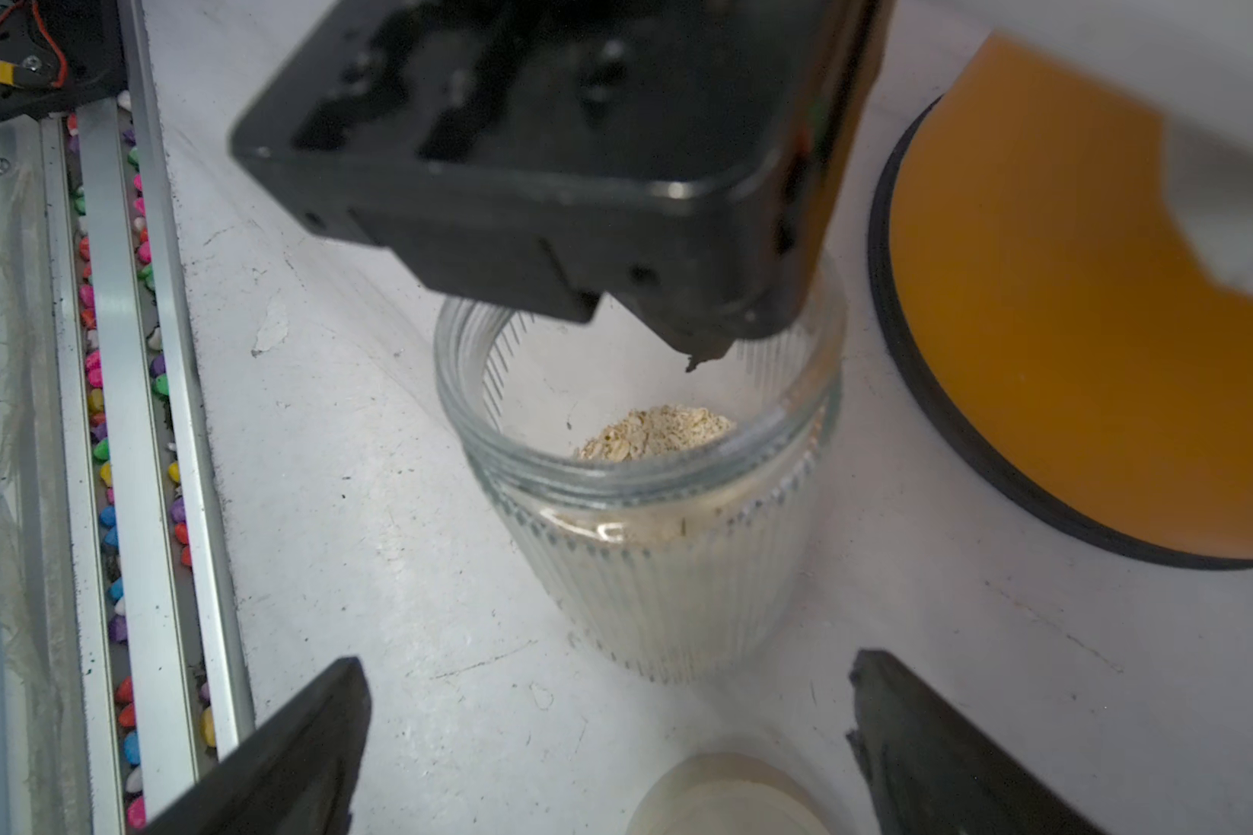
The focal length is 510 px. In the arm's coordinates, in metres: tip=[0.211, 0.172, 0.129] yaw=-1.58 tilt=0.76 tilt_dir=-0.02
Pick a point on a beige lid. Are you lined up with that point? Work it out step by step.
Beige lid: pixel (722, 809)
Going straight down, the gripper lands at: (605, 618)
Offset right in the image: about 0.041 m
Offset up in the image: about -0.055 m
Image right, in the arm's axes = (cos(yaw), sin(yaw)) = (cos(-1.58), sin(-1.58)) = (-0.009, -1.000)
Image up, in the arm's axes = (-sin(yaw), cos(yaw)) = (1.000, -0.009)
Move = offset right * image right + offset up * image up = 0.041 * (-0.009, -1.000) + (-0.055) * (1.000, -0.009) = (-0.055, -0.041) m
New position = tip + move = (0.211, 0.172) + (-0.055, -0.041) = (0.156, 0.131) m
Distance to move = sqrt((-0.055)^2 + (-0.041)^2) = 0.069 m
Lined up (within 0.02 m)? 0.069 >= 0.02, so no
